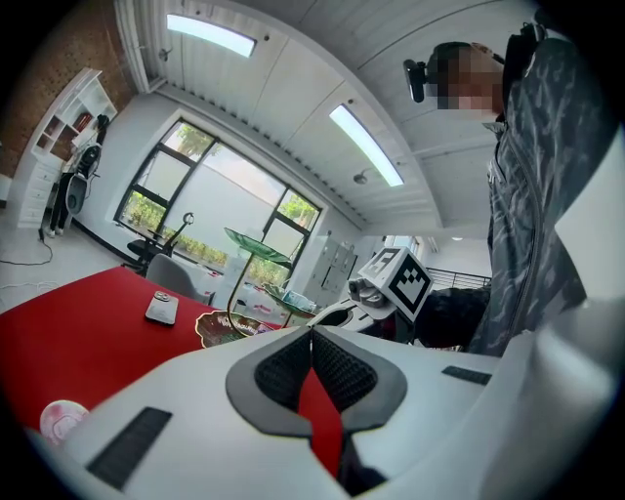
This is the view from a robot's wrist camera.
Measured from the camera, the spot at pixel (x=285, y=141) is 2191 millimetres away.
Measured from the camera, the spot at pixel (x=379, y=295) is 170 millimetres away.
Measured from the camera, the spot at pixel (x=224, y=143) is 2197 millimetres away.
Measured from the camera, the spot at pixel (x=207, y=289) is 1823 millimetres away.
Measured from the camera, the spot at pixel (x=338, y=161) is 2244 millimetres away.
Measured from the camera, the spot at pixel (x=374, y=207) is 3046 millimetres away.
